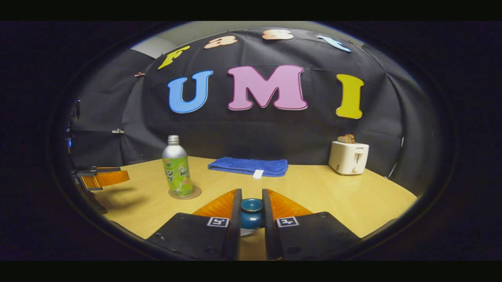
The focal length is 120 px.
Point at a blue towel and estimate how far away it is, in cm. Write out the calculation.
Position in the image: (248, 165)
Edges: (208, 165), (286, 168)
Size in the image = √((286 − 208)² + (168 − 165)²) = 78 px
Physical size ≈ 34.1 cm
Depth = focal length × physical size / size in the image = 120 × 34.1 / 78 = 52.5 cm
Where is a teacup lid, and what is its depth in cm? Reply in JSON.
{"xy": [251, 213], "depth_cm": 9.9}
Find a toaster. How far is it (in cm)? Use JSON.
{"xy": [348, 156], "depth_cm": 34.9}
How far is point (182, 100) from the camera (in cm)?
53.2
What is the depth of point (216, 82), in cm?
47.3
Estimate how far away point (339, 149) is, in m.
0.401
